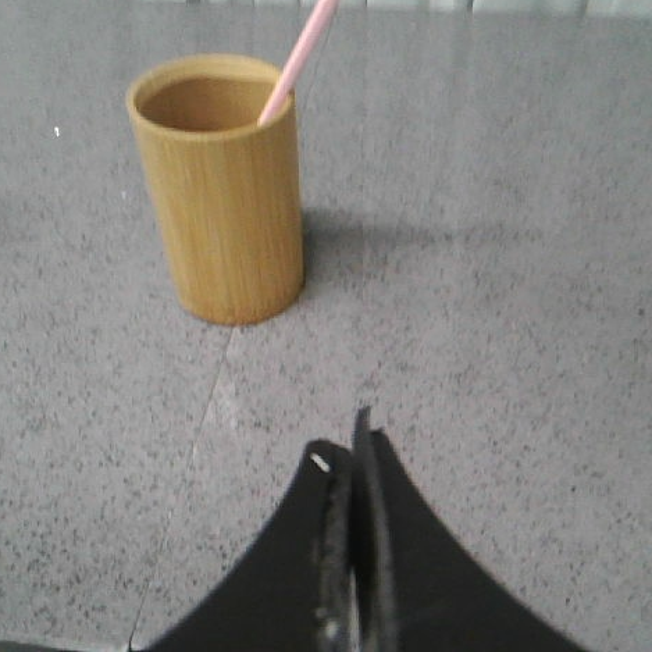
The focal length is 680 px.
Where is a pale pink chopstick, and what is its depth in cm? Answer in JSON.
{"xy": [299, 50], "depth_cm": 31.7}
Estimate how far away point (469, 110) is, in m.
0.56
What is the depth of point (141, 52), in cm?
64.8
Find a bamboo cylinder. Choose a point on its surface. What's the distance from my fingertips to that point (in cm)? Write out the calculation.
Where the fingertips would meet: at (353, 490), depth ≈ 11.7 cm
Bamboo cylinder: at (221, 171), depth ≈ 32.1 cm
Ahead = object depth - fingertip depth = 32.1 - 11.7 = 20.4 cm
Right of the fingertips ≈ -5.7 cm
Down from the fingertips ≈ -9.3 cm
Distance = √(ahead² + right² + down²) = √(20.4² + (-5.7)² + (-9.3)²) = 23.1 cm
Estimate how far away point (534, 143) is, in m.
0.53
